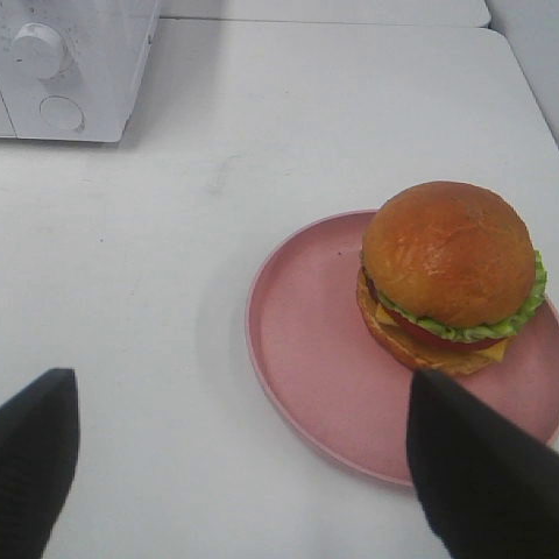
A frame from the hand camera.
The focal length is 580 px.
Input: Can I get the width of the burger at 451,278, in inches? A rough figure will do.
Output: Looks like 4 inches.
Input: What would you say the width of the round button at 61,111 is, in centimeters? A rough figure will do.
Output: Roughly 4 centimeters.
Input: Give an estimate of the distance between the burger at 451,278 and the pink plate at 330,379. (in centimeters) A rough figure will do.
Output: They're about 10 centimeters apart.
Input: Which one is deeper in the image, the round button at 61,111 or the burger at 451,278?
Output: The round button.
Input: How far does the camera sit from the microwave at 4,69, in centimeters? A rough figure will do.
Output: It's 46 centimeters away.
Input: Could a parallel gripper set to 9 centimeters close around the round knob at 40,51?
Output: Yes
